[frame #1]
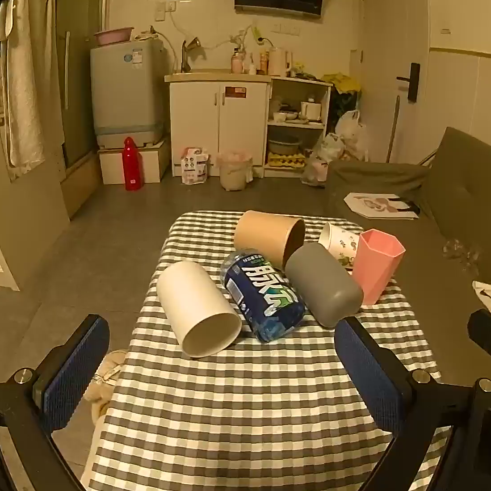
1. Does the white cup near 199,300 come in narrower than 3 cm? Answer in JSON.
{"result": false}
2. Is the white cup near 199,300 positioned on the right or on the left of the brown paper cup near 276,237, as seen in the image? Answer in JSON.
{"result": "left"}
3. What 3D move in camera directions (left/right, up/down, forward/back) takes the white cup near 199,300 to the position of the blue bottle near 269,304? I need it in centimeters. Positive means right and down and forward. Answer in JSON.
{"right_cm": 7.2, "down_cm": 0.5, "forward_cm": 0.2}
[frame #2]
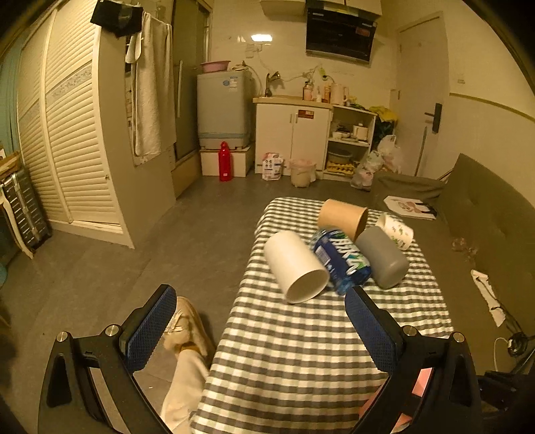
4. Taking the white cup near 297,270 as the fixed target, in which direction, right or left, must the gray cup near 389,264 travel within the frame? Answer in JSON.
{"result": "left"}
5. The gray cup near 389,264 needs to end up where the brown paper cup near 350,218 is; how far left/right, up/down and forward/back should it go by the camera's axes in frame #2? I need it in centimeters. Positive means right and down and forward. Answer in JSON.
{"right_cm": -3.7, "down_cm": -7.9, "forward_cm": 8.2}
